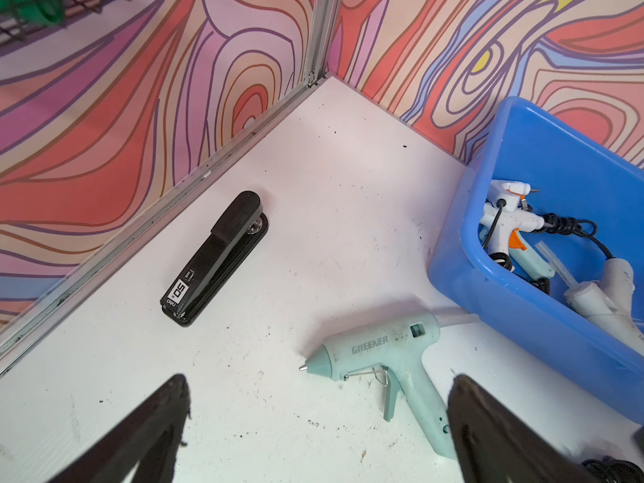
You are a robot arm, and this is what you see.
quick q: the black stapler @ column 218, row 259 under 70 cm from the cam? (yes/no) yes
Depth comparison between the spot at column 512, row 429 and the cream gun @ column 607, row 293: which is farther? the cream gun @ column 607, row 293
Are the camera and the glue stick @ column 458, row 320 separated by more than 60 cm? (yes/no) no
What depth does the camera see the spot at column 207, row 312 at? 30.1 cm
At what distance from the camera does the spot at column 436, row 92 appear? 48.4 cm
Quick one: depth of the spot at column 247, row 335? 30.2 cm
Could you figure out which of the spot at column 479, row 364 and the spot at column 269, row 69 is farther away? the spot at column 269, row 69
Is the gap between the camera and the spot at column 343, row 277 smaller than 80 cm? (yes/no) yes
